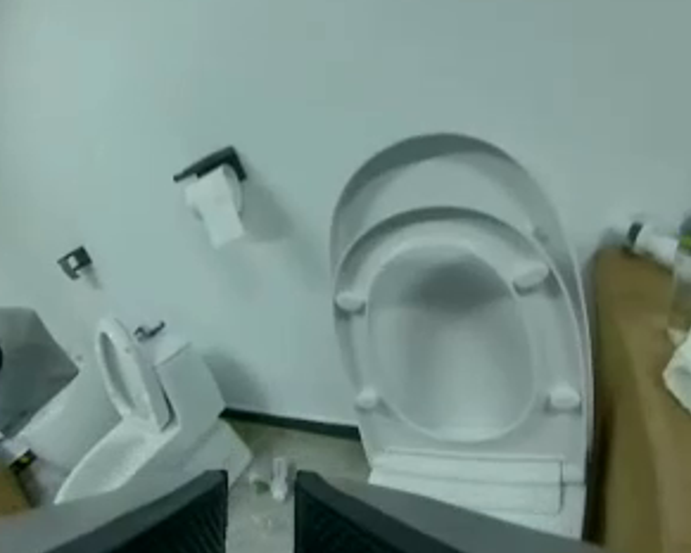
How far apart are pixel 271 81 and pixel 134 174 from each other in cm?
62.8

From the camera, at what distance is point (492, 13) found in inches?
21.53

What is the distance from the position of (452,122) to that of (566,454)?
60.4 cm

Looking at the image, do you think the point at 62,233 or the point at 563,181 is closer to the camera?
the point at 563,181

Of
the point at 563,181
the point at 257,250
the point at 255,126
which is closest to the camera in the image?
the point at 563,181

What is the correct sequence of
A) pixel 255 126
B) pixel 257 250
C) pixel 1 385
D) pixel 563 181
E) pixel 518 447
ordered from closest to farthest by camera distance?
pixel 1 385
pixel 518 447
pixel 563 181
pixel 255 126
pixel 257 250

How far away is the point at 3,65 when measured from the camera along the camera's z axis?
3.248 feet

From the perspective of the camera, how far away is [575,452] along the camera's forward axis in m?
0.486

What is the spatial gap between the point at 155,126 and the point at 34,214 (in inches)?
48.26

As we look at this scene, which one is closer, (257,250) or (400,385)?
(400,385)

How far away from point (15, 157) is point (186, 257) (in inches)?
48.23

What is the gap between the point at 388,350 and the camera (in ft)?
1.987

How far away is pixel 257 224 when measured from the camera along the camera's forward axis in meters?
0.969

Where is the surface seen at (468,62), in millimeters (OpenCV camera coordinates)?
(236, -384, 607)

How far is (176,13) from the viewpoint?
2.339ft

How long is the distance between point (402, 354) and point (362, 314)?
0.429 ft

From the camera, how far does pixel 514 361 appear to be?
1.762 feet

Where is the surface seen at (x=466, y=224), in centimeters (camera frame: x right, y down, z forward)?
(14.8, -6.3, 43.8)

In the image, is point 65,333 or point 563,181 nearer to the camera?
point 563,181

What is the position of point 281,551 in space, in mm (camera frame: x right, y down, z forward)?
(-169, 898, 967)

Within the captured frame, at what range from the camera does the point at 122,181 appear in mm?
1079

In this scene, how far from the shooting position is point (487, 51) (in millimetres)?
584

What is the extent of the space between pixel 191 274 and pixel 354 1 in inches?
38.08
